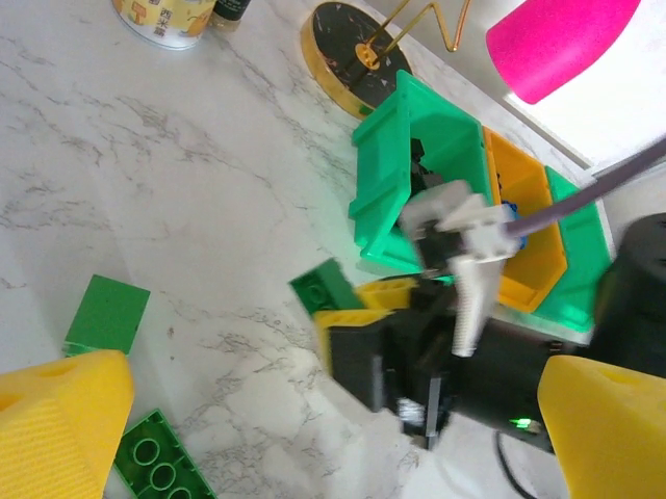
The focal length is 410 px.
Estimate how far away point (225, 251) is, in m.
0.306
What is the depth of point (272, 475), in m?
0.269
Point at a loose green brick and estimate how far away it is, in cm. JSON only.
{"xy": [107, 315], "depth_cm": 21.8}
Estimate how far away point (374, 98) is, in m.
0.448
